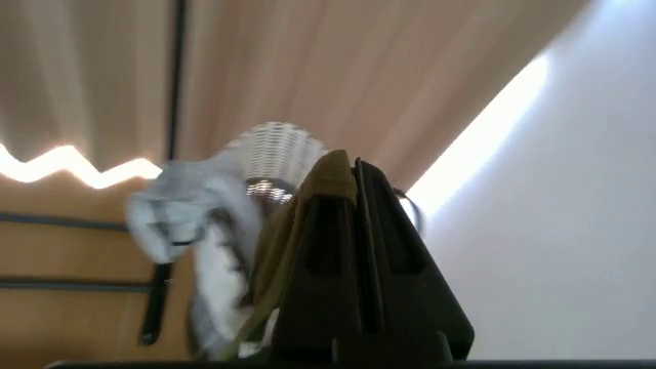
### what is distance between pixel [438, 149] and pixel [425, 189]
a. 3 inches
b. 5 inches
b. 5 inches

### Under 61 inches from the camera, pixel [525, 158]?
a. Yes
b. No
a. Yes

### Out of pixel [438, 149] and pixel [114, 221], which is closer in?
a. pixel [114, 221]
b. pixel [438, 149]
a. pixel [114, 221]

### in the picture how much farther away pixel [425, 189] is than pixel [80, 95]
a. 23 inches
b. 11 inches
b. 11 inches

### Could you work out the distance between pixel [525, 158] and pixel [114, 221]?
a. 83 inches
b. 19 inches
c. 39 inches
c. 39 inches

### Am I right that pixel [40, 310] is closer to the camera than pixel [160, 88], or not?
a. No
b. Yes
b. Yes

